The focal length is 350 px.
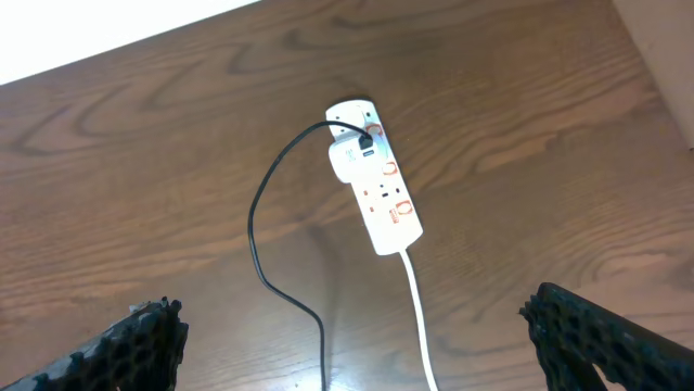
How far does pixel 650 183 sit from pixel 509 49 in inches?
10.23

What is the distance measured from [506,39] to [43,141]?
27.17 inches

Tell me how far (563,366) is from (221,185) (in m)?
0.469

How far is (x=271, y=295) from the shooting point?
461mm

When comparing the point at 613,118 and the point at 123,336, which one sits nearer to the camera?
the point at 123,336

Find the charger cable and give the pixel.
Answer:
[252, 235]

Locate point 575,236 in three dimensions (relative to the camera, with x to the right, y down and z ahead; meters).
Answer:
(0.303, 0.055, 0.457)

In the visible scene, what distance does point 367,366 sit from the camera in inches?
17.43

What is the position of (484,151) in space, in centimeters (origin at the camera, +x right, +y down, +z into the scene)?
(19.2, -5.8, 48.0)

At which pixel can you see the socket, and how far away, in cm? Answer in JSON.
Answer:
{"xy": [373, 186], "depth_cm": 45.1}

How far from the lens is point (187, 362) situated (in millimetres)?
453

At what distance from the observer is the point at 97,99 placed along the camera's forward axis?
51.6cm

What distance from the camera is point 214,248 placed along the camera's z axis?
1.557 feet

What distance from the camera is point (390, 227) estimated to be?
1.446ft

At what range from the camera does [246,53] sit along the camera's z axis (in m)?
0.517

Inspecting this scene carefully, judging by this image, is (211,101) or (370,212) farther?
(211,101)

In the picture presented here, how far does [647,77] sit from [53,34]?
0.819 meters

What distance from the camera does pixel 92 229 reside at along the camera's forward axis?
1.596 feet

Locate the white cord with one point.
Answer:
(420, 315)

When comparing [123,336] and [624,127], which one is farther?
[624,127]
